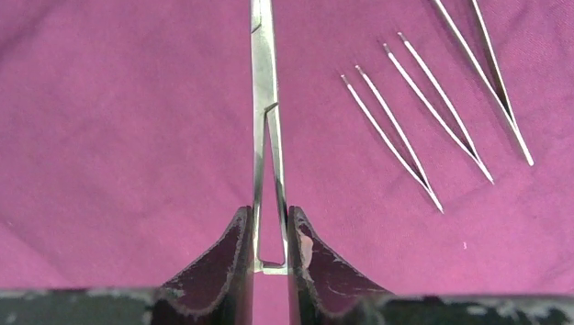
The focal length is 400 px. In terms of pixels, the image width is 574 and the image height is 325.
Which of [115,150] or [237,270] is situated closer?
[237,270]

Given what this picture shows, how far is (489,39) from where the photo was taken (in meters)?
0.186

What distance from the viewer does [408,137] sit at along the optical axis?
0.209 m

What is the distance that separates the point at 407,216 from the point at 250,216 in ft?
0.420

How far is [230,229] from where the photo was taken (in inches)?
4.65

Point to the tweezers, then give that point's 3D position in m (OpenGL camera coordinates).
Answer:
(399,129), at (0.058, 0.017, -0.206)

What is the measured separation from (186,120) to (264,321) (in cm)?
14.9

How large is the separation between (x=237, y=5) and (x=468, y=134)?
5.21 inches

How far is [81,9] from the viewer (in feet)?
0.596

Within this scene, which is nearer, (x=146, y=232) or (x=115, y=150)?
(x=115, y=150)

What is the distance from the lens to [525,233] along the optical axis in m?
0.235

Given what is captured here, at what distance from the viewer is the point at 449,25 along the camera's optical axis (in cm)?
18.3

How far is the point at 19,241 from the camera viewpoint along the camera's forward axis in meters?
0.240

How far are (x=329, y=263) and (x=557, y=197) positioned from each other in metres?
0.192

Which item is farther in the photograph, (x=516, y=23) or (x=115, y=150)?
(x=115, y=150)

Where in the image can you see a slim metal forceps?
(259, 55)

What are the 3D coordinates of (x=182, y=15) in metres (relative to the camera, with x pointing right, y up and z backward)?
(-0.049, 0.068, -0.183)

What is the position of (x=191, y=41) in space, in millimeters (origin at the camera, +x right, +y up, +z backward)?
(-46, 57, -188)

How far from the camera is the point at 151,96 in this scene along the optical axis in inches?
7.87
